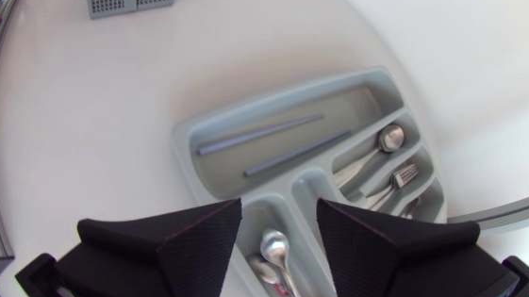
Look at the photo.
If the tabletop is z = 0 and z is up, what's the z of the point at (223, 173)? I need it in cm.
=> 0.0 cm
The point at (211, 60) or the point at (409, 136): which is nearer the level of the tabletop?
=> The point at (211, 60)
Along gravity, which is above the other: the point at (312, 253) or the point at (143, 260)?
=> The point at (143, 260)
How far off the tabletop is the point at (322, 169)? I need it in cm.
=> 4.6 cm
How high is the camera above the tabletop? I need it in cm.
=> 21.3 cm
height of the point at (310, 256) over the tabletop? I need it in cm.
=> 3.5 cm
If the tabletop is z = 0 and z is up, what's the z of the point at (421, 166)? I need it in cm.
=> 3.8 cm
